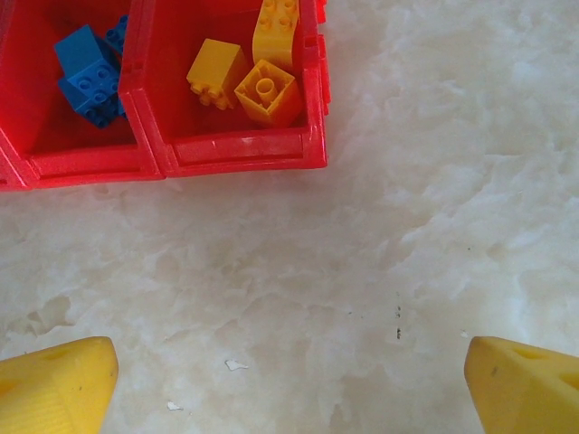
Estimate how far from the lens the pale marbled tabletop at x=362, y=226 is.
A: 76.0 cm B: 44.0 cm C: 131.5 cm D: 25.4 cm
D
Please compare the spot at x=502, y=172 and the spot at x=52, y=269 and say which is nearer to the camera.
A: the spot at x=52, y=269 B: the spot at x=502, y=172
B
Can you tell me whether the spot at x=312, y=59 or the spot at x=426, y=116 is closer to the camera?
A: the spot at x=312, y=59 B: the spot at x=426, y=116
A
